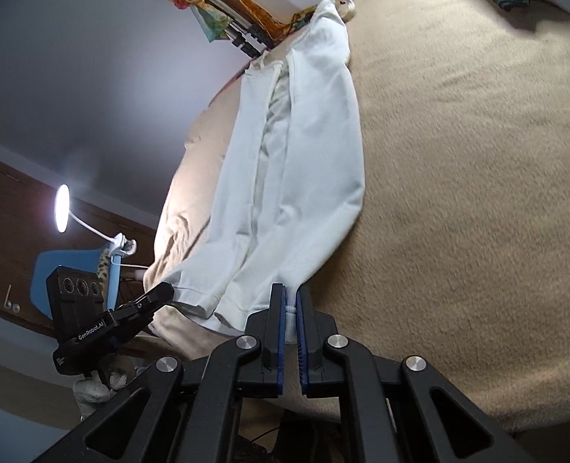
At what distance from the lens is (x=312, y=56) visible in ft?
0.896

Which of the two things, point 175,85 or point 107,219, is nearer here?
point 175,85

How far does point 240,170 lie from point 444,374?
0.296 m

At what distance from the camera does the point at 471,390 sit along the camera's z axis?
77 millimetres

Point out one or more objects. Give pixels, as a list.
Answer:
- small lamp (63, 208)

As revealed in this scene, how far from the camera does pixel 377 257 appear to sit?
0.144 metres

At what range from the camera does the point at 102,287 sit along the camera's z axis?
0.669 m

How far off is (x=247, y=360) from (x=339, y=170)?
153mm

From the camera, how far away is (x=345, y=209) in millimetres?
168

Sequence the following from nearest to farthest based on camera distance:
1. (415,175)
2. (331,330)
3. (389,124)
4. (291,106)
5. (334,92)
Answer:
(331,330), (415,175), (389,124), (334,92), (291,106)

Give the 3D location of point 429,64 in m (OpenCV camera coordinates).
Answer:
(0.126, -0.144, 0.158)

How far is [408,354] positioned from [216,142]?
45.9cm

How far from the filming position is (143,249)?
1.618 meters

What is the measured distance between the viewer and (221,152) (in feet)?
1.355

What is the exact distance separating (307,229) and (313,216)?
0.011 metres

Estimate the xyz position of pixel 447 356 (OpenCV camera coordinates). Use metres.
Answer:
(0.078, 0.061, 0.094)

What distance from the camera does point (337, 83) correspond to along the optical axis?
22.6 cm
